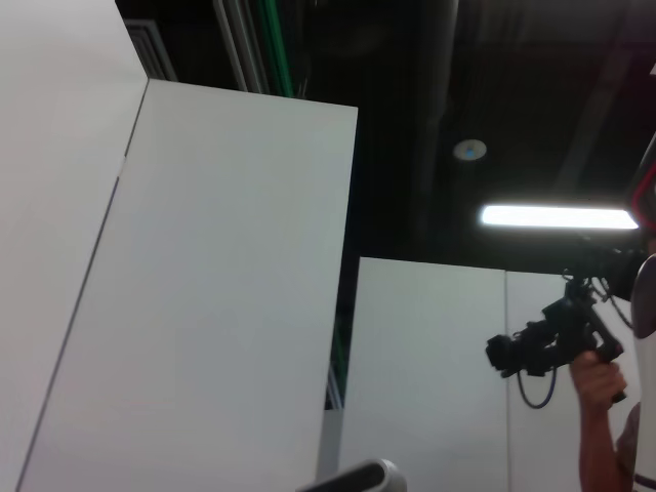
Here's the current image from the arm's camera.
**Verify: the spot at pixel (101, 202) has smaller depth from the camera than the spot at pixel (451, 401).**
yes

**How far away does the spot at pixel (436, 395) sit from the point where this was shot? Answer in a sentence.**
The scene depth at the spot at pixel (436, 395) is 1.363 m.

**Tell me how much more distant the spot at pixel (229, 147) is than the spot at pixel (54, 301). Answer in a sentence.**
The spot at pixel (229, 147) is more remote from the camera than the spot at pixel (54, 301) by 0.264 m.

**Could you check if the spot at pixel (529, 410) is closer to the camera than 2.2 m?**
yes

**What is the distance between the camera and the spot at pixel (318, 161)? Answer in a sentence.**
In this image, the depth of the spot at pixel (318, 161) is roughly 1.171 m.

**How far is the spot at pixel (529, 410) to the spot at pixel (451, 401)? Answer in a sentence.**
The actual distance between the spot at pixel (529, 410) and the spot at pixel (451, 401) is close to 0.162 m.

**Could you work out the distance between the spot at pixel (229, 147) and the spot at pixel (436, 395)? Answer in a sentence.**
The segment joining the spot at pixel (229, 147) and the spot at pixel (436, 395) has a length of 0.690 m.

